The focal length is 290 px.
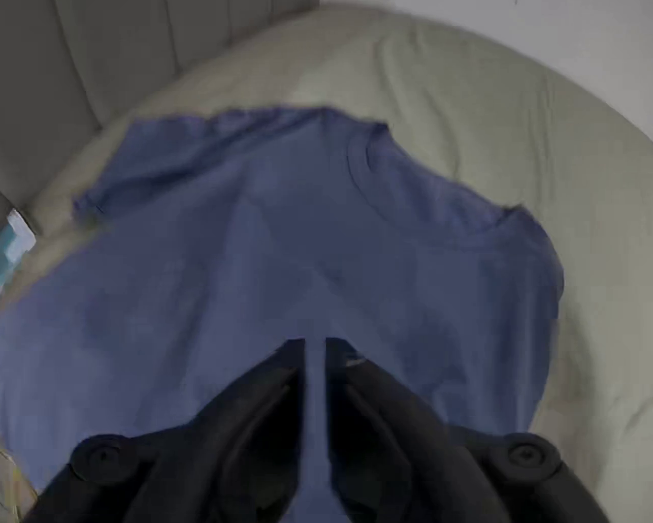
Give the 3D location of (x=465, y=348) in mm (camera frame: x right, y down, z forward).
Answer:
(97, 63, 186)

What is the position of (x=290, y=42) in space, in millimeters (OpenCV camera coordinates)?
(-59, -371, 395)

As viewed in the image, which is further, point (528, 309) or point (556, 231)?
point (556, 231)

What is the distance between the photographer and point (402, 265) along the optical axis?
0.21m

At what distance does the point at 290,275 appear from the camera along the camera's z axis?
202mm

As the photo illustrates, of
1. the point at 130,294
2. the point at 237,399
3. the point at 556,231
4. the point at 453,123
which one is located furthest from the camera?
the point at 453,123

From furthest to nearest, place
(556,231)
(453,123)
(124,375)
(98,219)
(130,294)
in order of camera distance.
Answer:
(453,123) → (556,231) → (98,219) → (130,294) → (124,375)

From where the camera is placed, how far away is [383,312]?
195 millimetres

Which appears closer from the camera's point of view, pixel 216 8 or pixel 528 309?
pixel 528 309

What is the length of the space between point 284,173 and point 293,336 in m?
0.14

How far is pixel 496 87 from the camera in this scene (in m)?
0.38

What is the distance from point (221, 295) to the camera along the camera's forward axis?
19.0 centimetres

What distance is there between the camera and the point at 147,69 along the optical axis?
303 millimetres

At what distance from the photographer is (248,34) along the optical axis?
417mm

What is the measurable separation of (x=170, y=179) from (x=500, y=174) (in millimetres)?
343

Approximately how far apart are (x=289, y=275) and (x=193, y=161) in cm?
14.8

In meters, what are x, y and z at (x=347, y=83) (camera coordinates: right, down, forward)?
(0.029, -0.233, 0.332)

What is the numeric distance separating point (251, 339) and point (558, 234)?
0.31m

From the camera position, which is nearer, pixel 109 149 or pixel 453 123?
pixel 109 149

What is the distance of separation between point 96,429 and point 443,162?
0.38m

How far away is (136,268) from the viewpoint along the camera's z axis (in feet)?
0.62

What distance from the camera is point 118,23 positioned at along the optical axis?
8.39 inches
